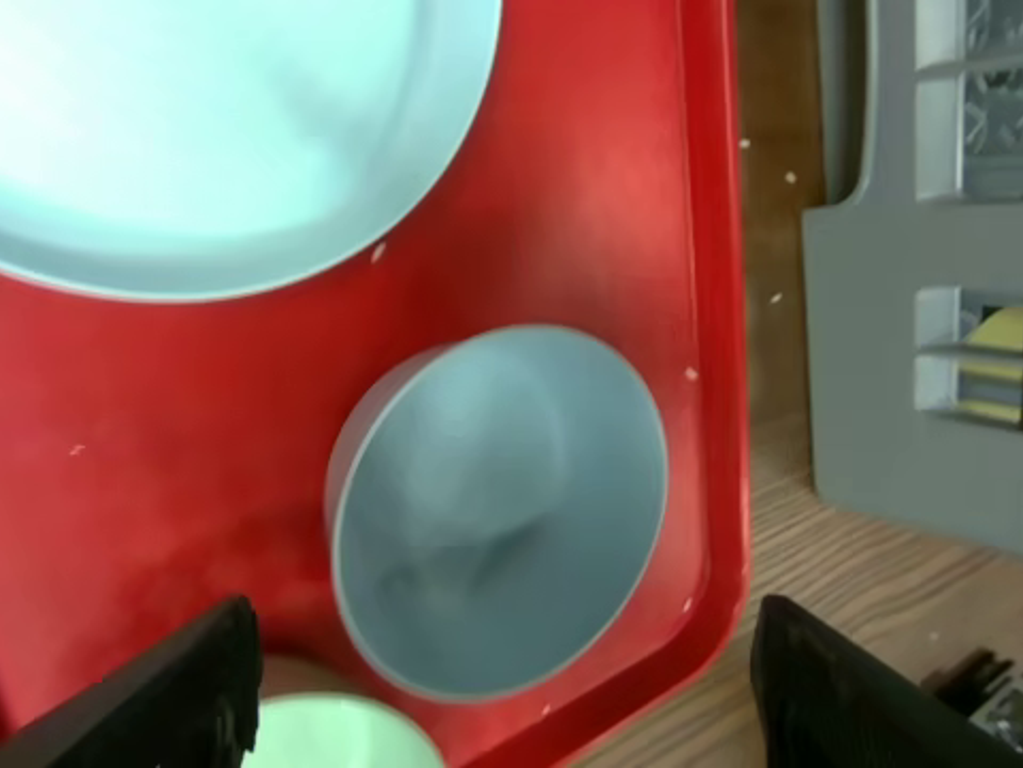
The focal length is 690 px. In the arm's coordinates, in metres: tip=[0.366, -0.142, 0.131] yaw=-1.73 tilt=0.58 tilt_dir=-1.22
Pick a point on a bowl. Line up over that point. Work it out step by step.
Bowl: pixel (499, 468)
Spot straight below the gripper: (286, 420)
Gap right in the image ≈ 0.077 m
Gap up in the image ≈ -0.026 m
Image right, in the arm's axes = (cos(yaw), sin(yaw)) = (cos(-1.73), sin(-1.73)) = (-0.159, -0.987)
Image up, in the arm's axes = (-sin(yaw), cos(yaw)) = (0.987, -0.159)
Move = gap right × image right + gap up × image up = 0.077 × (-0.159, -0.987) + (-0.026) × (0.987, -0.159) = (-0.038, -0.072) m
New position = tip + move = (0.366, -0.142) + (-0.038, -0.072) = (0.328, -0.214) m
Distance to move = √((-0.038)² + (-0.072)²) = 0.081 m
Lined up to begin with (within 0.02 m)? 0.081 ≥ 0.02, so no
